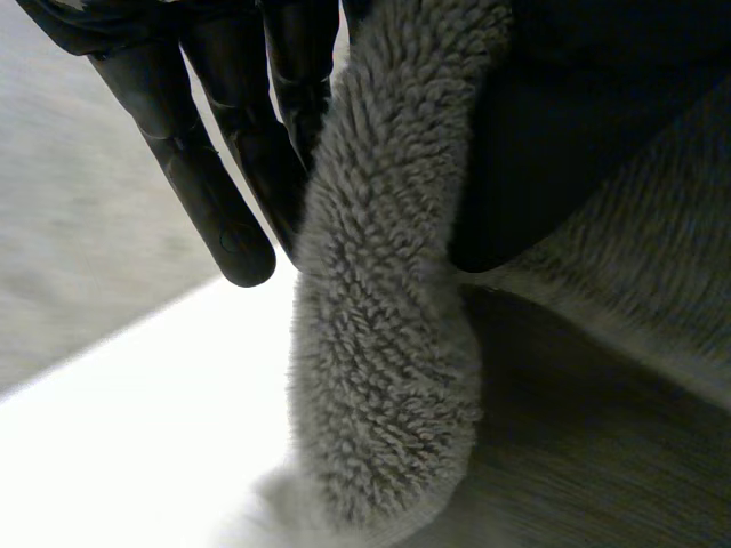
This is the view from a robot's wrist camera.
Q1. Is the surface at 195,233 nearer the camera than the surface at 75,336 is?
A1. no

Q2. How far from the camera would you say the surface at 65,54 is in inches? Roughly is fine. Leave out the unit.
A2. 22

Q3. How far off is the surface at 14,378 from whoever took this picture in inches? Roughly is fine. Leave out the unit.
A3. 20

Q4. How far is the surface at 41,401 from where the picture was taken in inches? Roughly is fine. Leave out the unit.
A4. 16

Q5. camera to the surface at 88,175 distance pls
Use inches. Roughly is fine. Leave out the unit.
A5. 22

